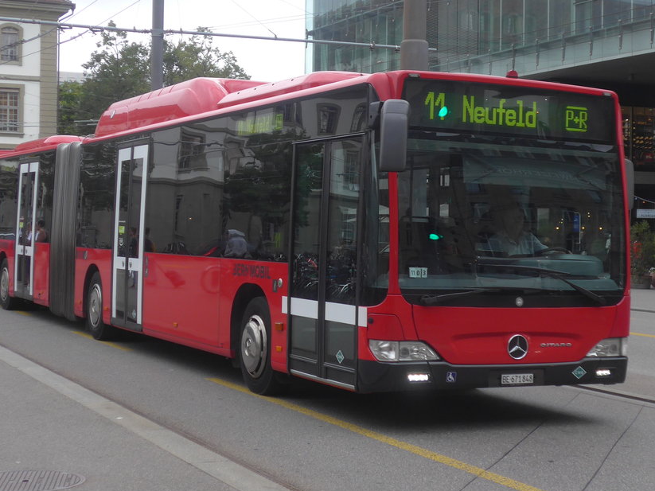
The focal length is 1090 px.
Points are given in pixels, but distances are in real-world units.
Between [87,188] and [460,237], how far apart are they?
8920 millimetres

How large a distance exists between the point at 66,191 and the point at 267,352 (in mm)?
7941

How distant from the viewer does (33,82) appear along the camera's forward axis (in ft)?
203

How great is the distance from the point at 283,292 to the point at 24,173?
1093 centimetres

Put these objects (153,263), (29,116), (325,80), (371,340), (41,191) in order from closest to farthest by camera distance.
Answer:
1. (371,340)
2. (325,80)
3. (153,263)
4. (41,191)
5. (29,116)

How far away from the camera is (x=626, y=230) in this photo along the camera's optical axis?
8882mm

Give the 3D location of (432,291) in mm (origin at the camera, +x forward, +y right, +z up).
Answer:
(8104, 784, -344)

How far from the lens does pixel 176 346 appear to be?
14.6 meters

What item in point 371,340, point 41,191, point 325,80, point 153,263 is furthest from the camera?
point 41,191

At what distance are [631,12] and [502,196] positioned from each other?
98.9 feet

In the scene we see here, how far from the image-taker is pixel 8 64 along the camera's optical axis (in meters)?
61.0

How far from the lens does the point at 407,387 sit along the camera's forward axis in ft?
26.6

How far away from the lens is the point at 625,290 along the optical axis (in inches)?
350

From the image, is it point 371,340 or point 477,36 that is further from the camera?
point 477,36

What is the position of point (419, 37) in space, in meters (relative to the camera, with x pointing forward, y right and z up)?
(13.66, 1.17, 2.64)

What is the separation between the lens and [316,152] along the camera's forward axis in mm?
9136

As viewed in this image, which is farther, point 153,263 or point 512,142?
point 153,263

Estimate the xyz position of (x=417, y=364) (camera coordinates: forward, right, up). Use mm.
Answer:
(8113, 670, -882)

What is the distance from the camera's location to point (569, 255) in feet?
28.2

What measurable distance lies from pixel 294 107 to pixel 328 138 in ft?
2.76

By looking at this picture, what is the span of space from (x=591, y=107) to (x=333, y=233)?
7.93 ft

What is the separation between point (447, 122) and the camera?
8354 millimetres

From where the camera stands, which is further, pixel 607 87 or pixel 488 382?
pixel 607 87
